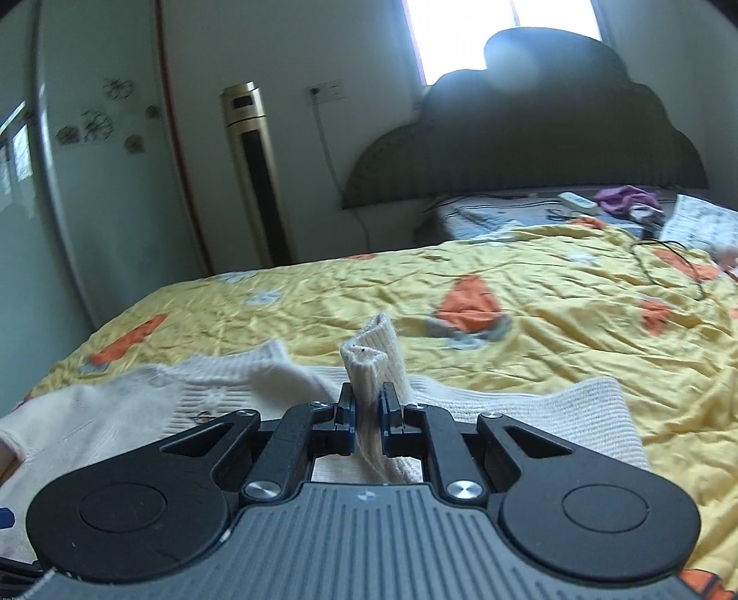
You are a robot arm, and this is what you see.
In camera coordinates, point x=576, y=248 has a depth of 22.6 in.
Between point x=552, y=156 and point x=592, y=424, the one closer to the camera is point x=592, y=424.
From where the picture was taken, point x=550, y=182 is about 52.7 in away.
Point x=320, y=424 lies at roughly 3.7 in from the camera.
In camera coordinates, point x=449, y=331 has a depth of 15.4 in.
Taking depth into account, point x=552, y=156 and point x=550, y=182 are 4.8 in apart.
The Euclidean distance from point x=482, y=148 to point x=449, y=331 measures 48.7 in.
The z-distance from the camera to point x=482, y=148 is 51.6 in.
